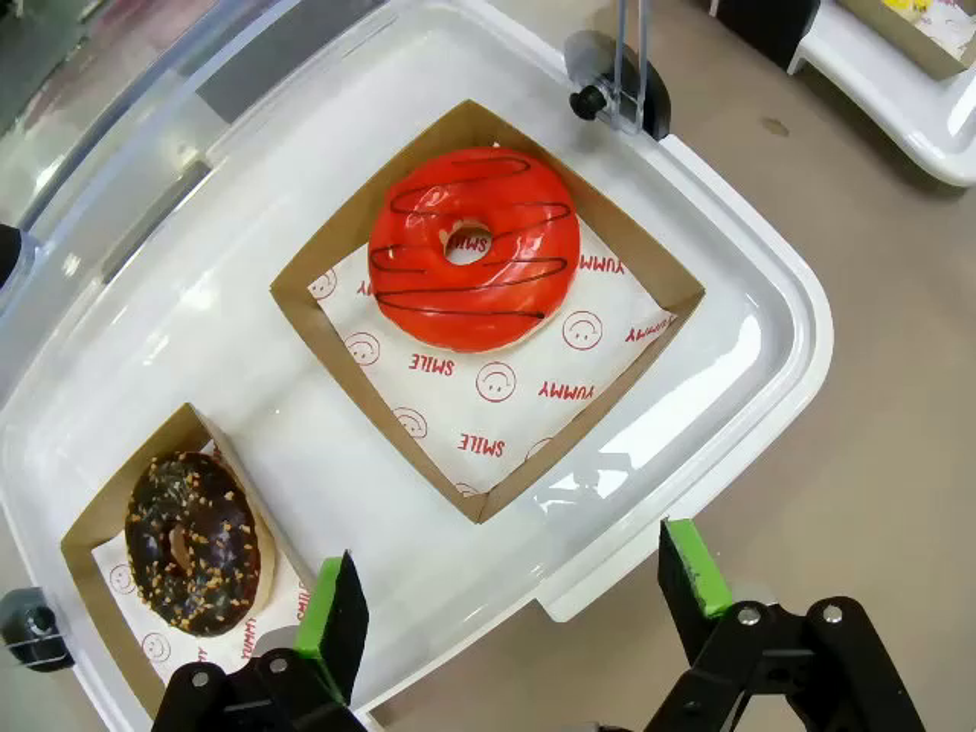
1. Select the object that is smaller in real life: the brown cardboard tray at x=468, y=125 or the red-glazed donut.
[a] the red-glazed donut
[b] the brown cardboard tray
a
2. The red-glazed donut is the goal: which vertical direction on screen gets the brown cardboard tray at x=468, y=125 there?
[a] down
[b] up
a
